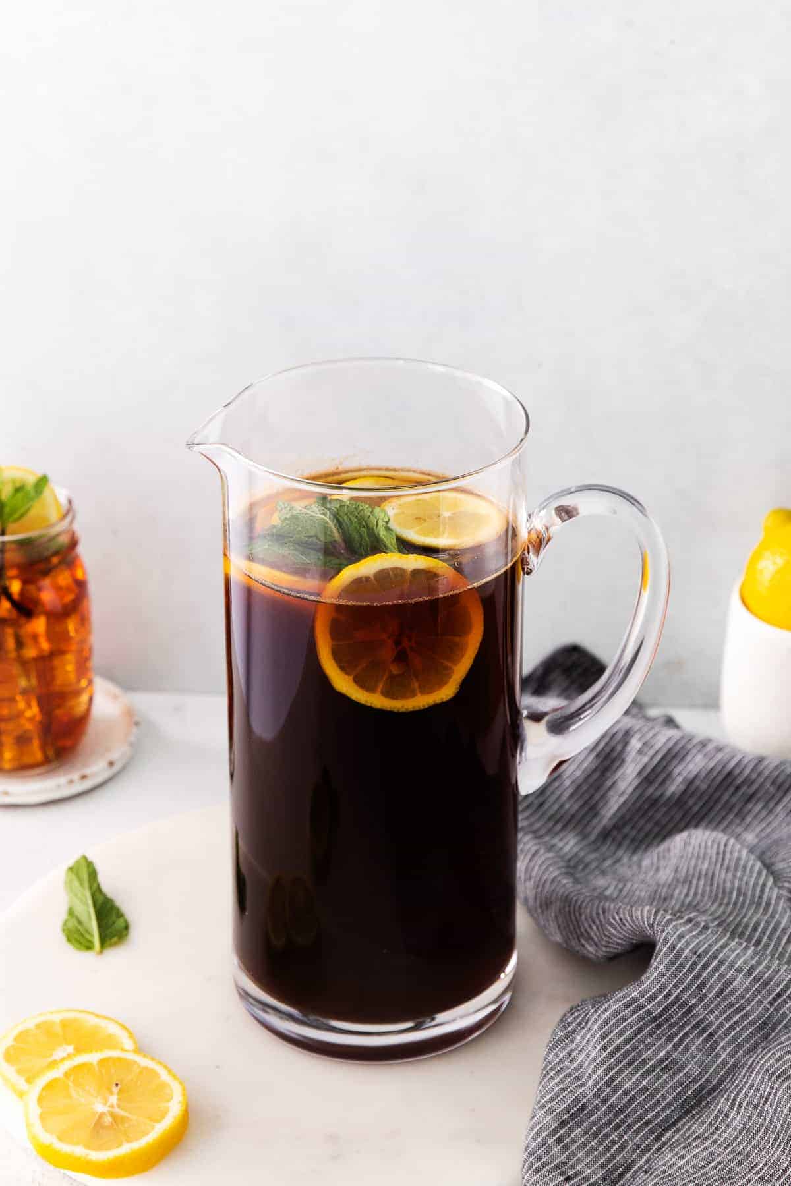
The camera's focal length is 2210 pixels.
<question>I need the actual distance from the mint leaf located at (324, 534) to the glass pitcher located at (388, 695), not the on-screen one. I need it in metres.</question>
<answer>0.062 m</answer>
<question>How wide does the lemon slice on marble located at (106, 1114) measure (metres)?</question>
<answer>0.058 m</answer>
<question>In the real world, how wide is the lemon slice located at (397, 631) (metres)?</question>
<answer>0.059 m</answer>
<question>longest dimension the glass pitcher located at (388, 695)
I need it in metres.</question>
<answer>0.254 m</answer>
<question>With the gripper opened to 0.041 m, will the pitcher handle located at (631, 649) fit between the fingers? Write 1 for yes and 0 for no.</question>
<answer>0</answer>
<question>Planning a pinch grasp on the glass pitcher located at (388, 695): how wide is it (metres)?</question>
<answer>0.146 m</answer>
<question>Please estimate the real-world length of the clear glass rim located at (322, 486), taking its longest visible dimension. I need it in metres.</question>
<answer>0.123 m</answer>
